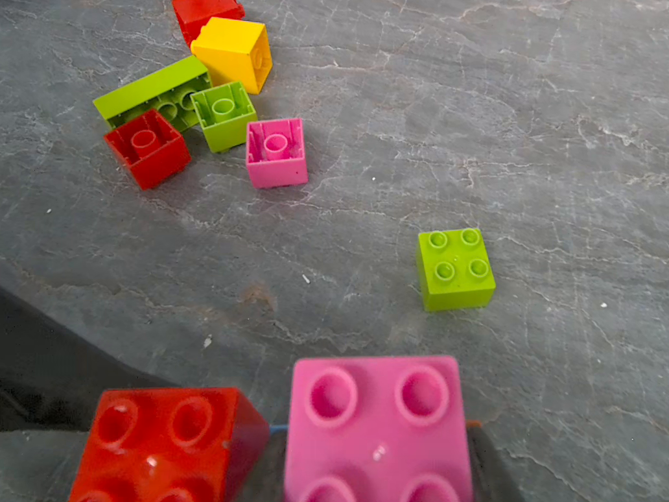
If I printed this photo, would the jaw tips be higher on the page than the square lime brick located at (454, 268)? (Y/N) N
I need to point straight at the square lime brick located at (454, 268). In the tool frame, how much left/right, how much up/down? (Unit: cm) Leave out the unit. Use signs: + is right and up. [3.6, -3.0]
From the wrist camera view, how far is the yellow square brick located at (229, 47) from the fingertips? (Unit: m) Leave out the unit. 0.255
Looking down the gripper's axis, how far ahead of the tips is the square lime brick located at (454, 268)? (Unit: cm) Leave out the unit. 11.0
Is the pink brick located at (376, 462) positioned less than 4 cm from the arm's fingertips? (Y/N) Y
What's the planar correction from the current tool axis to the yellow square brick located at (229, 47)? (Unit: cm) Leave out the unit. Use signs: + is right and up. [-9.7, 4.6]
